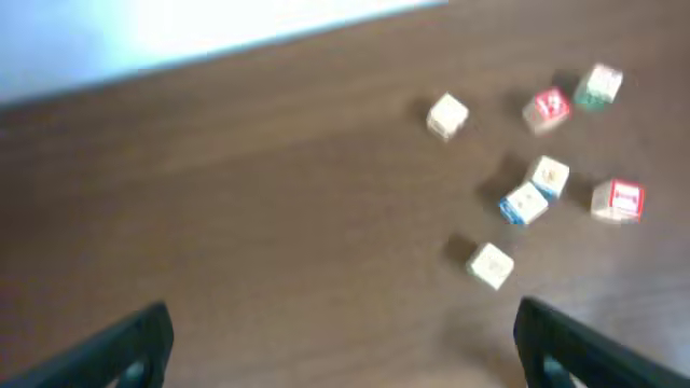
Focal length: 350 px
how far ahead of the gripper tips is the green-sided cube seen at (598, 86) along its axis 31.8 centimeters
